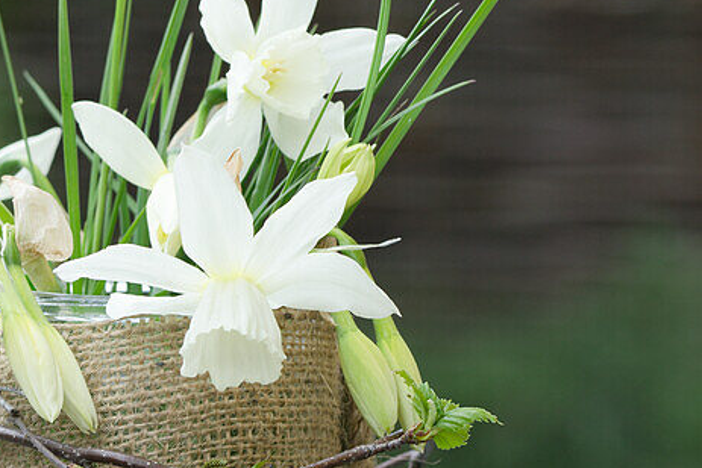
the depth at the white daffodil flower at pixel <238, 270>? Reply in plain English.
It's about 50.7 centimeters away.
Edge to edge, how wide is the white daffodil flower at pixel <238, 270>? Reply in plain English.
It's about 5.6 centimeters across.
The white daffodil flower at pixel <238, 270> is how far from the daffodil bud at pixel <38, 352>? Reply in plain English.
That's roughly 4.2 centimeters.
